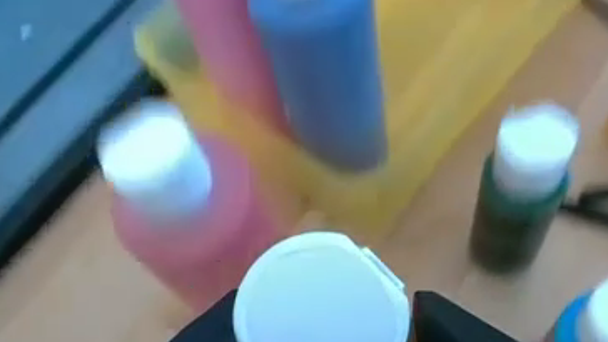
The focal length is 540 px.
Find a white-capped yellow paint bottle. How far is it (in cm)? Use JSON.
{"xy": [323, 331], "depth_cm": 8.3}
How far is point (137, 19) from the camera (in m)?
1.768
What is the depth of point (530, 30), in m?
0.303
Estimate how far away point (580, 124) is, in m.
0.307
